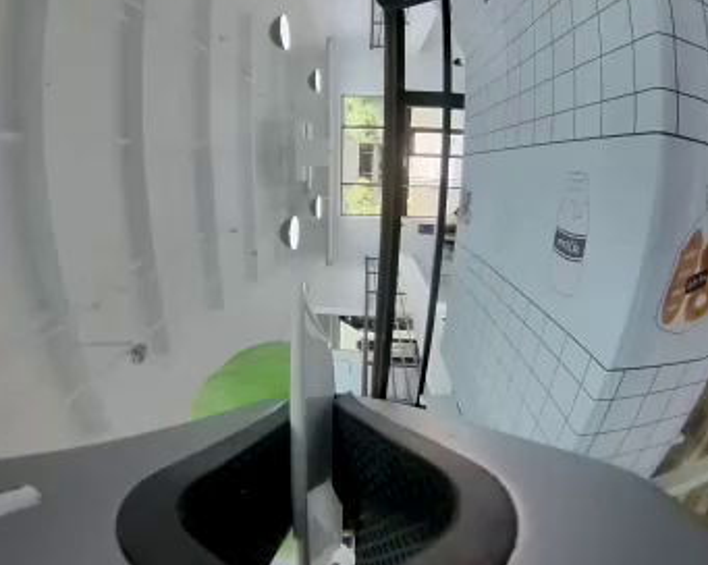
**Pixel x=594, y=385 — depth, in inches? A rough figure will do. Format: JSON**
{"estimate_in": 15}

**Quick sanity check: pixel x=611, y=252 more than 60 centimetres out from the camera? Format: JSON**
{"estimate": false}

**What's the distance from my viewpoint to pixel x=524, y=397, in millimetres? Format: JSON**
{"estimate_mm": 588}

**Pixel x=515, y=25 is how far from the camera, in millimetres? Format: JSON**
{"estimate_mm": 528}

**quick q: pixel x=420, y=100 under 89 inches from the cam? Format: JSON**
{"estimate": true}

